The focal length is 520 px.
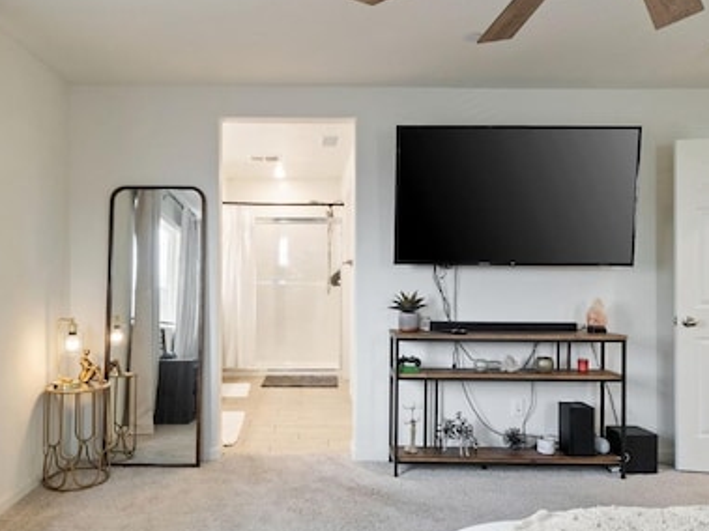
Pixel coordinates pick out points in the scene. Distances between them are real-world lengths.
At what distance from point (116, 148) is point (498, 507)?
123 inches

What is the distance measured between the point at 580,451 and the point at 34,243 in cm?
345

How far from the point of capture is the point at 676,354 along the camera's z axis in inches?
135

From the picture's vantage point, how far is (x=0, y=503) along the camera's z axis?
7.90ft

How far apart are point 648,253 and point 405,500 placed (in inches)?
89.9

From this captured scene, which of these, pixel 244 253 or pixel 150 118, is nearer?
pixel 150 118

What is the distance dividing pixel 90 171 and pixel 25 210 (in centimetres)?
67

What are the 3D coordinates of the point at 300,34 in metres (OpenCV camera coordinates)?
(-0.29, -1.17, 2.67)

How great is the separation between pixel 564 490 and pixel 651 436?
724 millimetres

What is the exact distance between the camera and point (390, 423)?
339 cm

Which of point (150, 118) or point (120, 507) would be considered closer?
point (120, 507)

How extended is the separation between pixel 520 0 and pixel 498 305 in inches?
82.6

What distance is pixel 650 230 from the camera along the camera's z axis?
11.9ft

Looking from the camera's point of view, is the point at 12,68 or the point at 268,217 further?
the point at 268,217

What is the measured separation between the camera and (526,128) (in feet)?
10.7

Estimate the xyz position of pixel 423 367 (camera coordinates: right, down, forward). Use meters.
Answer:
(0.44, 0.68, 3.45)

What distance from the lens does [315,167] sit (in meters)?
5.78

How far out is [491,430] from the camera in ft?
11.4

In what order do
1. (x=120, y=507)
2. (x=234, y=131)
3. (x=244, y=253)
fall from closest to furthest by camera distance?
(x=120, y=507)
(x=234, y=131)
(x=244, y=253)

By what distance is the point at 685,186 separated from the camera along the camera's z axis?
3.43 meters

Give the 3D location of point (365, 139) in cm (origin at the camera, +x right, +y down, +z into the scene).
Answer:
(6, -83, 345)

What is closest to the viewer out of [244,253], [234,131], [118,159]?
[118,159]

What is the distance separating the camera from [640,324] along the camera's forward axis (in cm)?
356
